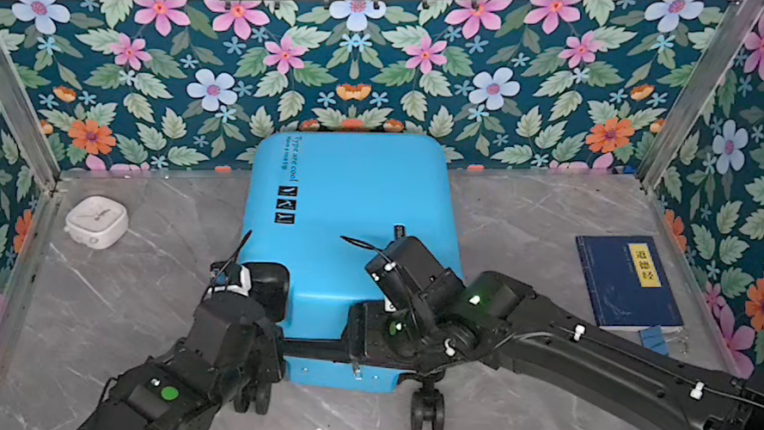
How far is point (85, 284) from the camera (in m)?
1.069
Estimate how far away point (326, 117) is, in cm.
115.6
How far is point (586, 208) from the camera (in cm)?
117.8
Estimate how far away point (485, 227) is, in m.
1.151
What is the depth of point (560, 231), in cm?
114.1
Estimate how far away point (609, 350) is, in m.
0.515
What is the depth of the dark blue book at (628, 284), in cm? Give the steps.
Real span ≈ 13.5 cm
Edges: (590, 293), (666, 274)
Span in the image = sqrt((666 - 590)^2 + (293 - 274)^2) = 78 px
Focal length ≈ 630 px
Distance from the camera = focal length * real span / span in the image = 630 * 13.5 / 78 = 109.0 cm
